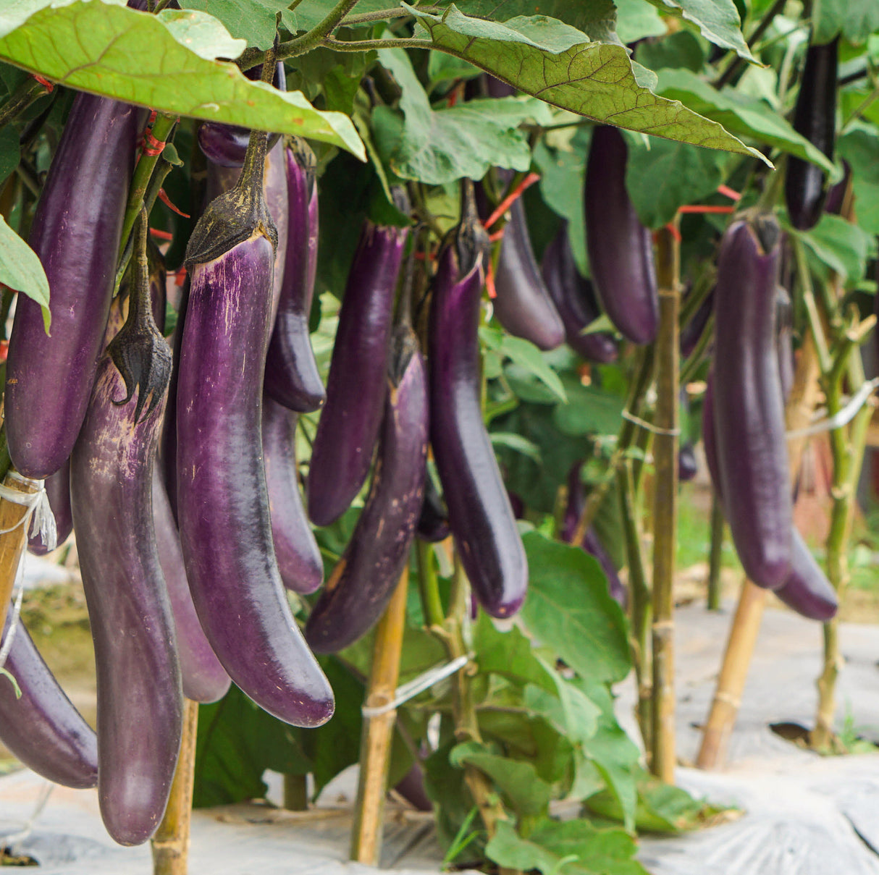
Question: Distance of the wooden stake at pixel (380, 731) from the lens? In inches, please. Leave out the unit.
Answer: 37.9

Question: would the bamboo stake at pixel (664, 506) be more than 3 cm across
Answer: Nope.

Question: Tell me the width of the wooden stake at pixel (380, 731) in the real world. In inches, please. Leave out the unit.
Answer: 0.8

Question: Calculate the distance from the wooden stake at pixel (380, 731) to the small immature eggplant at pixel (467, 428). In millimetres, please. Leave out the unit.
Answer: 250

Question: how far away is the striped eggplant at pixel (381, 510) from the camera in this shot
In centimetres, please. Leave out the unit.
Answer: 83.1

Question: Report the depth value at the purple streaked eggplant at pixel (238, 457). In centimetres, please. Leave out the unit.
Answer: 60.6

